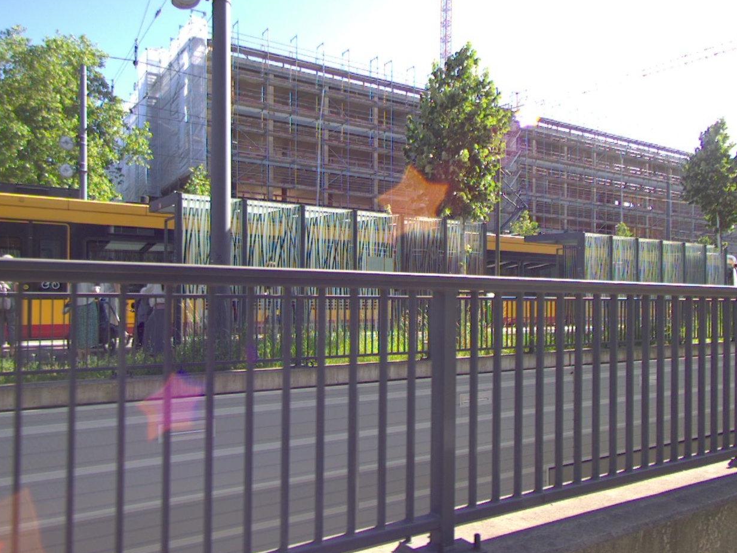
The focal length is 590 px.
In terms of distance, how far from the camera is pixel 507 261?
23.3 m

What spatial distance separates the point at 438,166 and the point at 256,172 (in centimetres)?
4441

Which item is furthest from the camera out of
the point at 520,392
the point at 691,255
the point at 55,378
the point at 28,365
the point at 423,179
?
the point at 691,255

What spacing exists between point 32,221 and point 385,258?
7.43 meters

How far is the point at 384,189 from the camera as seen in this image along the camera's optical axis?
62.2 meters

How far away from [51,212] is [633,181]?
7519cm

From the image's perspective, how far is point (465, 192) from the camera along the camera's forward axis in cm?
1159

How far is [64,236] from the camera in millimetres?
12172

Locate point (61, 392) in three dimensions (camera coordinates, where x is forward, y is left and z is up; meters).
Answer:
(6.39, 3.50, -1.27)

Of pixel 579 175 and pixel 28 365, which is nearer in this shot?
pixel 28 365

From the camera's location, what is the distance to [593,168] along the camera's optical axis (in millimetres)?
74364

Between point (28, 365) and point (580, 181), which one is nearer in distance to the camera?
point (28, 365)

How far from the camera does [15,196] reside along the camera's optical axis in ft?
38.3

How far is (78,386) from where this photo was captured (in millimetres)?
6521

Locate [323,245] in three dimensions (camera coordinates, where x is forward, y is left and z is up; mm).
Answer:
(11509, 911, 575)

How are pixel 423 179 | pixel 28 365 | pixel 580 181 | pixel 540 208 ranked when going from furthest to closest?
pixel 580 181 > pixel 540 208 > pixel 423 179 > pixel 28 365

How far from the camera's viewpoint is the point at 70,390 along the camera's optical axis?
6467mm

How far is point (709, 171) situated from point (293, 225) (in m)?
12.6

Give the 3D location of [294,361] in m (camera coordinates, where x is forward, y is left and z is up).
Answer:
(8.20, 1.06, -1.15)

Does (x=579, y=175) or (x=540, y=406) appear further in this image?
(x=579, y=175)

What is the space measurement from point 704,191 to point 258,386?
14944mm

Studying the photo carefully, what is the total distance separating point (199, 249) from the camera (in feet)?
32.8

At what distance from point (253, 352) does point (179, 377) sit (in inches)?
53.0
